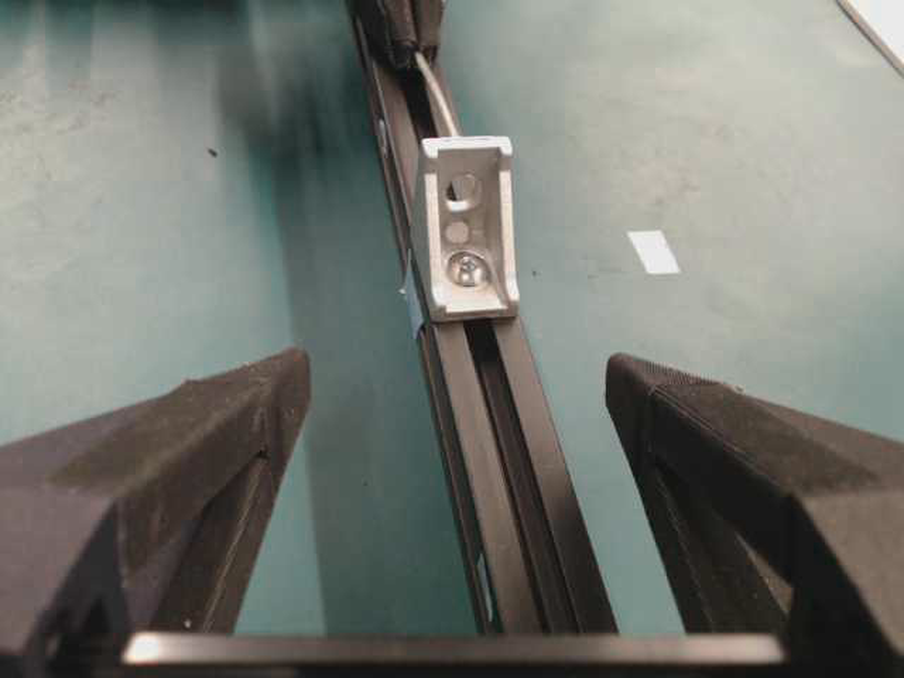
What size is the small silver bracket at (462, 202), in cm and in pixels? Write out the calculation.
True size ≈ 3.7 cm
Opposite edges: (460, 138), (467, 319)
Apparent size = √((467 − 460)² + (319 − 138)²) = 181 px
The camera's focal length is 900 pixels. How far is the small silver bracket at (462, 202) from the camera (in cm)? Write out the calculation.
Depth = focal length × true size ÷ apparent size = 900 × 3.7 ÷ 181 = 18.4 cm
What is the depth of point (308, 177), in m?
0.273
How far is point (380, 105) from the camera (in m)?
0.240
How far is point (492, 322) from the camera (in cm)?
19.1
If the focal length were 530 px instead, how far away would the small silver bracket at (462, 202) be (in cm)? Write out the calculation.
Depth = focal length × true size ÷ apparent size = 530 × 3.7 ÷ 181 = 10.8 cm
